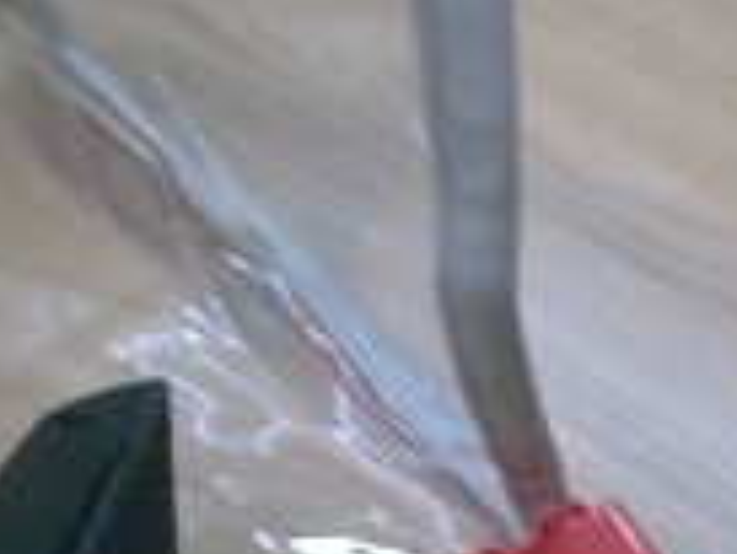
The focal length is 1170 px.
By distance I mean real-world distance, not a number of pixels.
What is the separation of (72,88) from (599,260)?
0.485 feet

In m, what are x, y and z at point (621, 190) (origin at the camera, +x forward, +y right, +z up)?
(0.261, 0.056, 0.019)

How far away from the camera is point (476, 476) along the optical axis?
21.8 centimetres

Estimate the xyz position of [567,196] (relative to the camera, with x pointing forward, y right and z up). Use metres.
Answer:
(0.263, 0.045, 0.018)

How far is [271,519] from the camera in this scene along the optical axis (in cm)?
22.5

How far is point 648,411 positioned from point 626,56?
0.327 ft

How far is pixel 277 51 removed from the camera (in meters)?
0.308

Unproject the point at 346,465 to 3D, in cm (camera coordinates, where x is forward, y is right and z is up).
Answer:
(23.0, -0.4, -3.7)

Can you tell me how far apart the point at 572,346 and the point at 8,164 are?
0.497ft

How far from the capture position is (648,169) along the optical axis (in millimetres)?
264

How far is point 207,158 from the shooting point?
0.945 ft

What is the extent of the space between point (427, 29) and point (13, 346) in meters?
0.172

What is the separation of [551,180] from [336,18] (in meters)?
0.081

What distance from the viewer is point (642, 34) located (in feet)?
0.951

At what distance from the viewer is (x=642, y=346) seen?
236 mm

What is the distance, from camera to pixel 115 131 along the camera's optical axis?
11.79 inches

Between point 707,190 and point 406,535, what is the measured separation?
4.05 inches

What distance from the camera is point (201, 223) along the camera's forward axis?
0.275 meters
